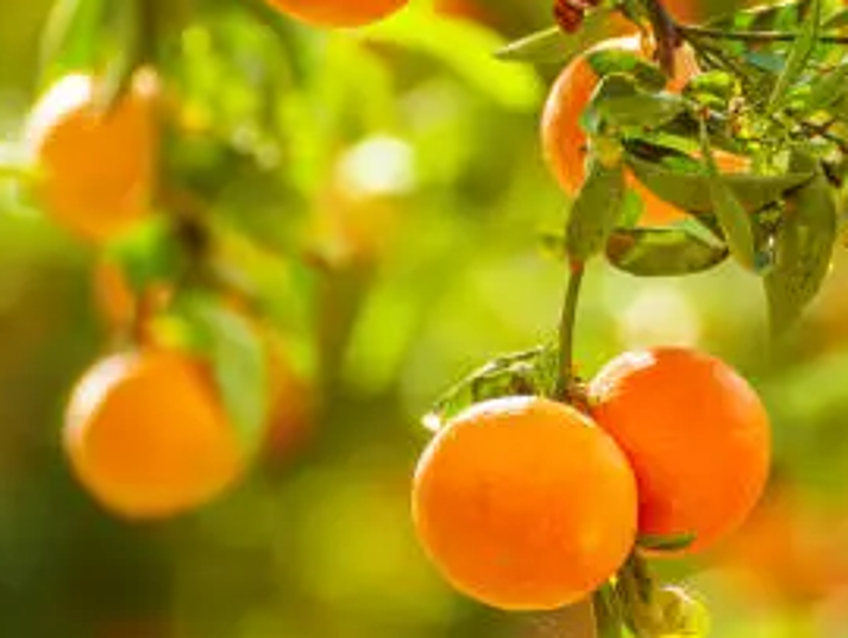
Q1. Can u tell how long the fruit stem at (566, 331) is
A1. Maybe 4.0 cm.

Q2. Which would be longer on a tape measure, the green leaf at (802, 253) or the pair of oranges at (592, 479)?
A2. my pick is the pair of oranges

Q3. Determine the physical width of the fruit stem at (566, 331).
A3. Maybe 0.5 cm.

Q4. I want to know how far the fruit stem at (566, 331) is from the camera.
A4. Approximately 119.6 cm.

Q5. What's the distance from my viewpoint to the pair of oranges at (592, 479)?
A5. About 116.9 cm.

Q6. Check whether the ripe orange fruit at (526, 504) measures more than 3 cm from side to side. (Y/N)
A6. Y

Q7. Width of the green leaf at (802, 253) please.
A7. Looks like 1.7 cm.

